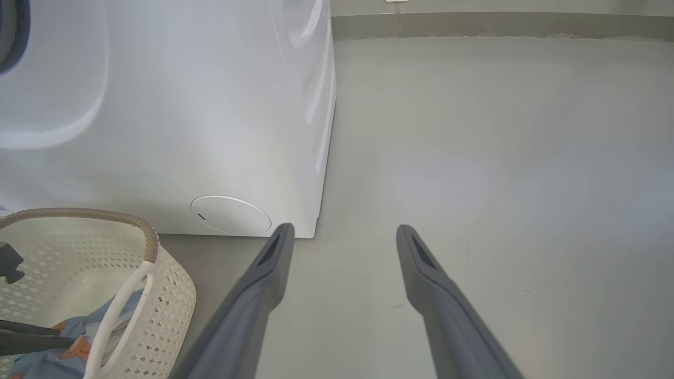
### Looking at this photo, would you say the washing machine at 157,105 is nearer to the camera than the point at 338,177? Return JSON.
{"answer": true}

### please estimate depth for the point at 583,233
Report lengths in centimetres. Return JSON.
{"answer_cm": 35.9}

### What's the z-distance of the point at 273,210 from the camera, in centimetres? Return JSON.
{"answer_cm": 31.6}

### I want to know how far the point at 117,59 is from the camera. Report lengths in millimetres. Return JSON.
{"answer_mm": 173}

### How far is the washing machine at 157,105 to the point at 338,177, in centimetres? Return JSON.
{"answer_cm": 30.1}

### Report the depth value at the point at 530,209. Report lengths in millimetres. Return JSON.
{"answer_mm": 391}

